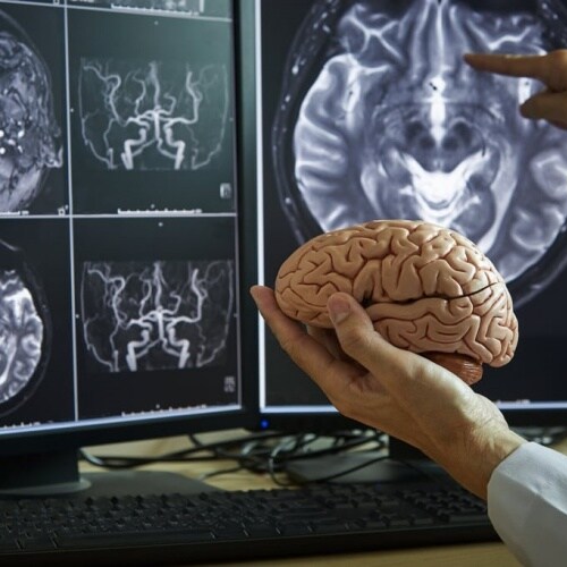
how far away is the spot at <464, 199> from the camera in this shot
Answer in centimeters. Roughly is fine. -> 155cm.
How far apart, point to point, are the monitor stand at <369, 466> and the brain model at <407, 290>? Answer in centimeters. Roughly is fine. -> 37cm.
I'd like the distance from the camera to the monitor stand at <369, 466>. Answer in centimeters. Roughly is fine. -> 156cm.
